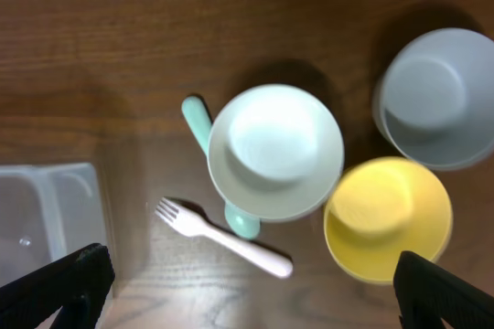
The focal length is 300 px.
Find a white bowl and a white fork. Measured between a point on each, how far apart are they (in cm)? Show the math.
White bowl: pixel (274, 159), depth ≈ 30.7 cm
White fork: pixel (183, 219), depth ≈ 30.6 cm
Gap across the image ≈ 11.3 cm
Depth gap = 30.7 - 30.6 = 0.1 cm
Straight-line distance = √(gap across the image² + depth gap²) = √(11.3² + 0.1²) = 11.3 cm
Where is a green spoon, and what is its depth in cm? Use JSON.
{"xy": [244, 223], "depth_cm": 31.0}
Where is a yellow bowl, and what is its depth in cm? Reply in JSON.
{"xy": [389, 213], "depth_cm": 31.4}
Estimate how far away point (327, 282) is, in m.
0.330
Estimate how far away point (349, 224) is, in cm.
31.5
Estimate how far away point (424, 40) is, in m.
0.255
